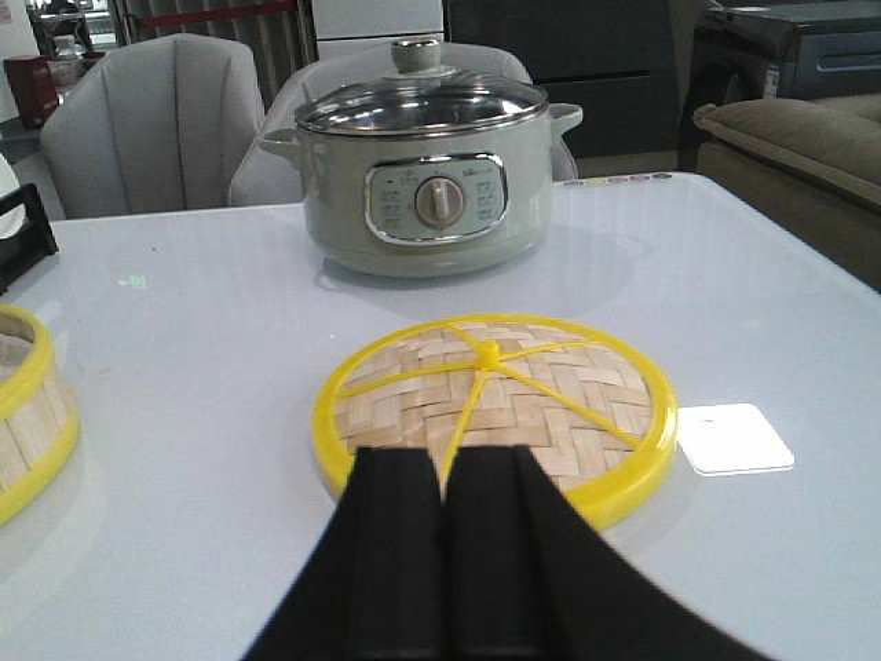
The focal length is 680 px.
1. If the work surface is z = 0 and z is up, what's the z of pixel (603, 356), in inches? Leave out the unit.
1.0
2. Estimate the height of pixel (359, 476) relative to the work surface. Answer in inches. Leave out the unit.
7.4
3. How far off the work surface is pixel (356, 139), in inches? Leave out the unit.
5.4
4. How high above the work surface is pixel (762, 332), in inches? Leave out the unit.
0.0
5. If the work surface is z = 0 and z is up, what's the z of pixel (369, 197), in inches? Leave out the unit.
3.6
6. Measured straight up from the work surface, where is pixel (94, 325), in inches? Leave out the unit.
0.0
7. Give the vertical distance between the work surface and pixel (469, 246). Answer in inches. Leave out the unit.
1.7
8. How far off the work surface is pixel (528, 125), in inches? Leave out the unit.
5.2
